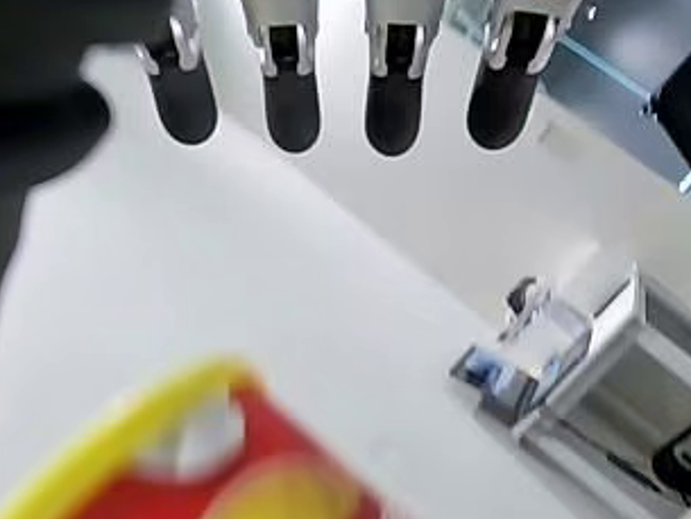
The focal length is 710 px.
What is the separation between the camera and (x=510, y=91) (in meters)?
0.179

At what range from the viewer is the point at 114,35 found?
5.9 cm

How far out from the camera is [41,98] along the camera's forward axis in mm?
56

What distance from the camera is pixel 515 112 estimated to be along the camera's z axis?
0.621 feet

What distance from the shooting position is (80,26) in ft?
0.181
